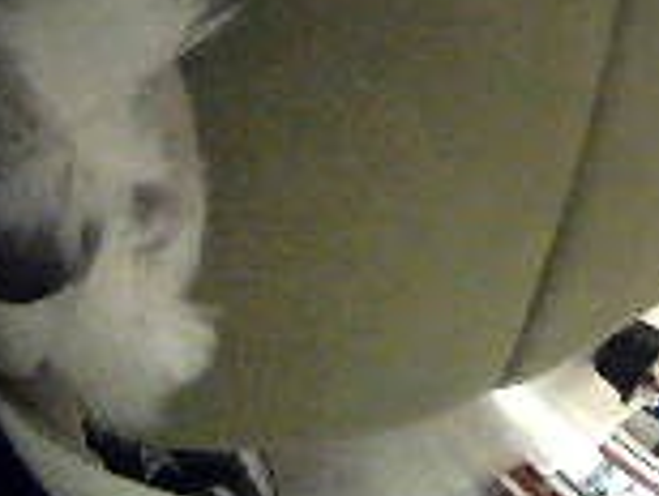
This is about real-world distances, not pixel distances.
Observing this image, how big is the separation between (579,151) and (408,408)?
0.286m

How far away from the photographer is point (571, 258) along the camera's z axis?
25.5cm

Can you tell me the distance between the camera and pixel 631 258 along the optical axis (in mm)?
298

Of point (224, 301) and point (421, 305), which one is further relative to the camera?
point (421, 305)

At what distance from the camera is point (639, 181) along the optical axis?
0.746ft

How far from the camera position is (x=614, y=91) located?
6.45 inches

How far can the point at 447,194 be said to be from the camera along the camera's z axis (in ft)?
0.622

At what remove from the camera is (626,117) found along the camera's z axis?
0.592ft

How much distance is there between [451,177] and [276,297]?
0.417 feet

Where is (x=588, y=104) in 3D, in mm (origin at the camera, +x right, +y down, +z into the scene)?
(189, -99, 169)

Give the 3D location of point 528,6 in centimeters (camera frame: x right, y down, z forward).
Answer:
(10.6, -14.0, 12.6)

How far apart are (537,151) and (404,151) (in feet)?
0.337

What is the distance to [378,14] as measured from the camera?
0.128 m

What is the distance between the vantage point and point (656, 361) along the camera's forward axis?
113.3 centimetres

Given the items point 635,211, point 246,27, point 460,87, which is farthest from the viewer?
point 635,211

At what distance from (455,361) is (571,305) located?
15.1 cm

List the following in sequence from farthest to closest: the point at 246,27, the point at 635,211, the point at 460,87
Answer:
1. the point at 635,211
2. the point at 460,87
3. the point at 246,27

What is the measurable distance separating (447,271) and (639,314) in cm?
50.2

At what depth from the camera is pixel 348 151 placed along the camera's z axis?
0.166 m

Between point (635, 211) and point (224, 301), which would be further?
point (635, 211)

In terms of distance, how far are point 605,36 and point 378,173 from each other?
20.4cm

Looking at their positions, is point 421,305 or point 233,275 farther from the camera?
point 421,305

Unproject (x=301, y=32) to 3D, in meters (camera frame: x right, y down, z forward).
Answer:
(-0.021, -0.092, 0.131)
